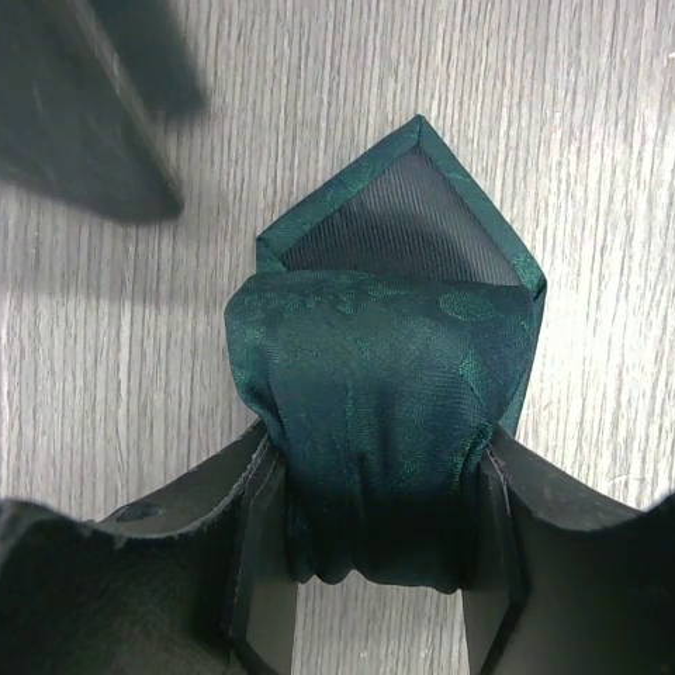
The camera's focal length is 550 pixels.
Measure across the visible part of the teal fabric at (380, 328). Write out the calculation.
Real span: about 11.9 cm
Endpoints: (324, 579), (427, 124)
Span in the image = sqrt((427 - 324)^2 + (579 - 124)^2) = 467 px
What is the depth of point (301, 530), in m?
0.111
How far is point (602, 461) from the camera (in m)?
0.160
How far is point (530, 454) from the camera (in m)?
0.100
